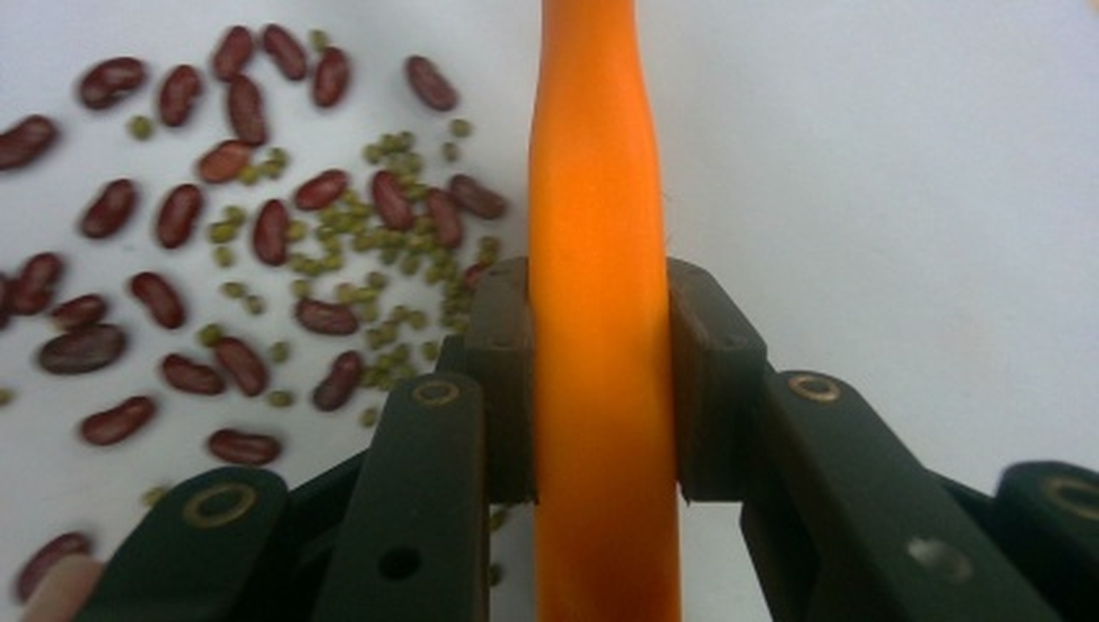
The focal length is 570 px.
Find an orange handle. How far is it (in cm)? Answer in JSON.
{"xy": [605, 434], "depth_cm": 8.2}
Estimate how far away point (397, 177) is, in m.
0.146
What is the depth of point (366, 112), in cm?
14.7
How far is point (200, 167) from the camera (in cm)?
13.6
